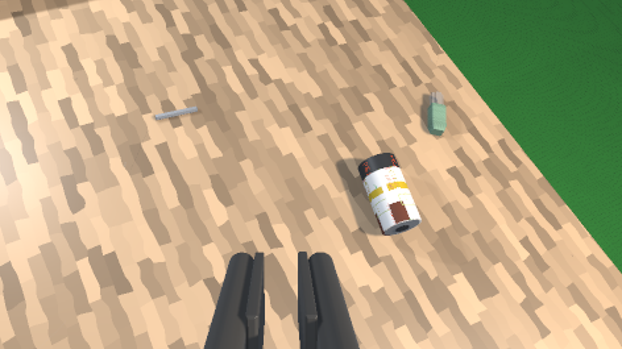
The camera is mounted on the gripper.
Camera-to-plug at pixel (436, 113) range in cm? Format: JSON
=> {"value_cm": 46.5}
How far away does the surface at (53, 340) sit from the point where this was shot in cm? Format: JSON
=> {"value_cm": 31.3}
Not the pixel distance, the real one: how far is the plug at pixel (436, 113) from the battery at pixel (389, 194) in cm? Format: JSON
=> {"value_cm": 12.0}
